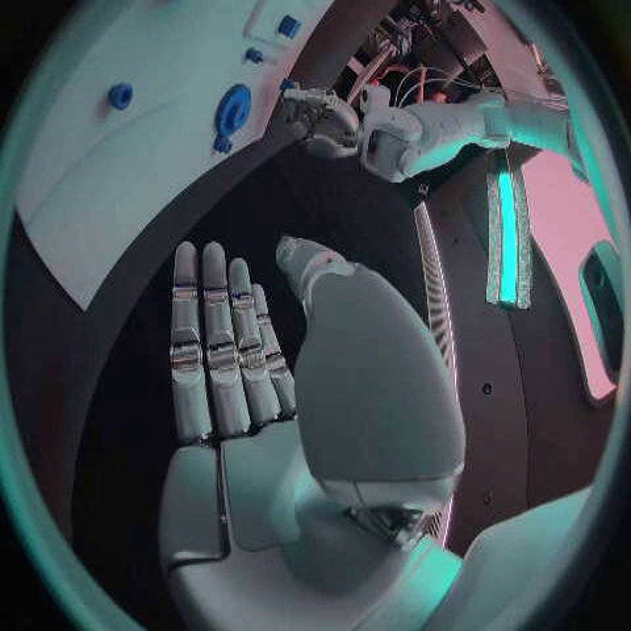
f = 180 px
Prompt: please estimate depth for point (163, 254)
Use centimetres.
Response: 22.0 centimetres

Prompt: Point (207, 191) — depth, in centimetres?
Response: 25.6 centimetres

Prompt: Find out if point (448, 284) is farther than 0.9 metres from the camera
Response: Yep

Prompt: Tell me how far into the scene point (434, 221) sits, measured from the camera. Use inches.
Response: 82.4 inches

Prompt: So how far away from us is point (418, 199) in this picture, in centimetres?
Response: 239.8 centimetres

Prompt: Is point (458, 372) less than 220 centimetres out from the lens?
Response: Yep

